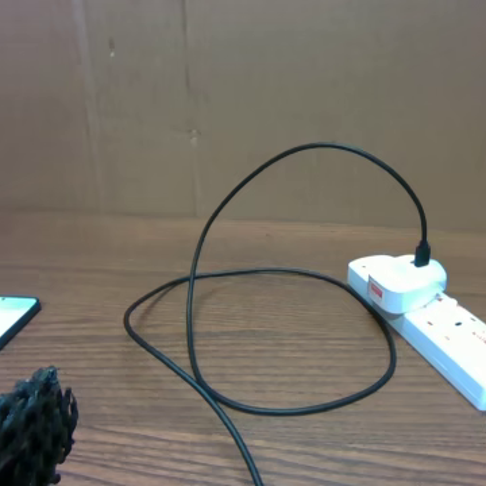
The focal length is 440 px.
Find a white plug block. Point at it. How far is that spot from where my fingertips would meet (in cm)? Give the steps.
Where the fingertips would meet: pixel (293, 402), depth ≈ 9.5 cm
White plug block: pixel (400, 282), depth ≈ 38.8 cm
Forward = object depth - fingertip depth = 38.8 - 9.5 = 29.3 cm
Right of the fingertips ≈ 9.4 cm
Down from the fingertips ≈ 0.2 cm
Straight-line distance = √(forward² + right² + down²) = √(29.3² + 9.4² + 0.2²) = 30.8 cm
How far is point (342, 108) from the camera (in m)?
0.57
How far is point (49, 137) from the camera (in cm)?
61.1
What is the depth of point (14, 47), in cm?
56.6
